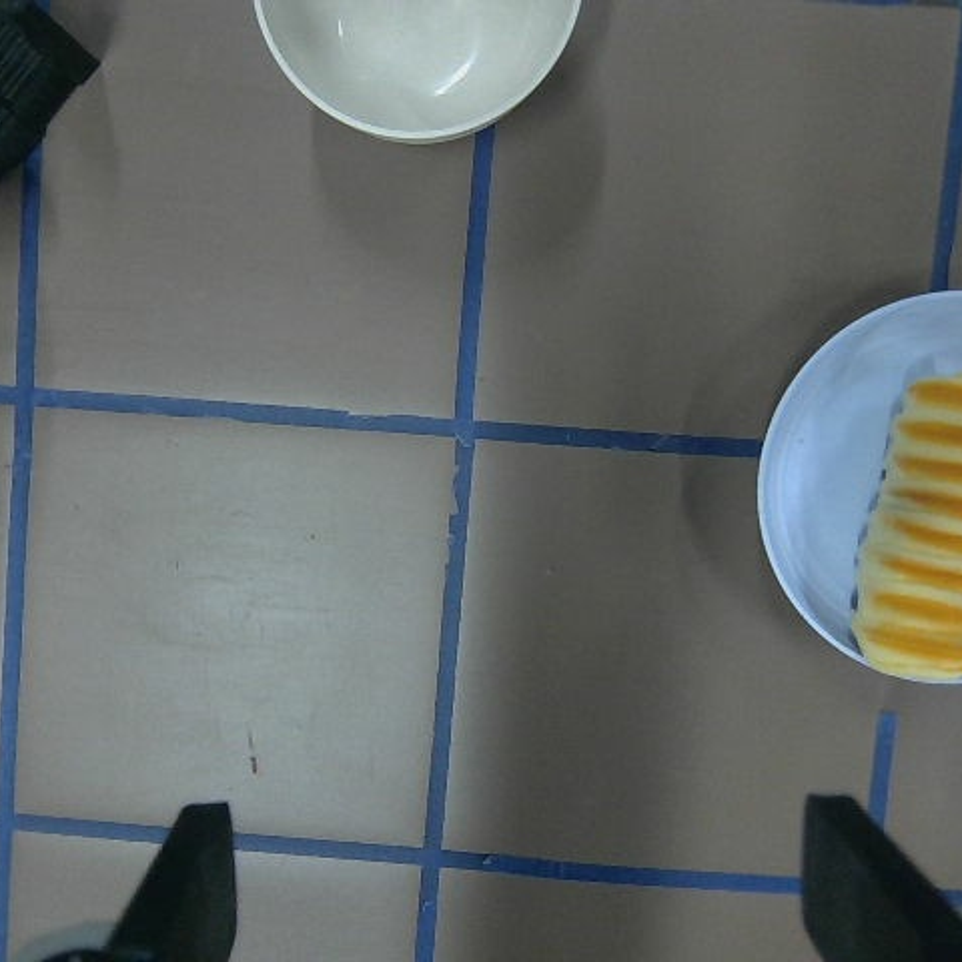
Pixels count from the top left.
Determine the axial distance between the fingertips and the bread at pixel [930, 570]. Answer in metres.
I'd say 0.292 m.
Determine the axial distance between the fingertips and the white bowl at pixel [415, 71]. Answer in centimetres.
It's 34.2 cm.
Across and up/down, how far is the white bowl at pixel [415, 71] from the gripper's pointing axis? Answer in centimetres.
It's 2.8 cm to the left and 23.1 cm up in the gripper's frame.
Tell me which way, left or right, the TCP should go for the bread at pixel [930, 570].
Pretty sure it's right.
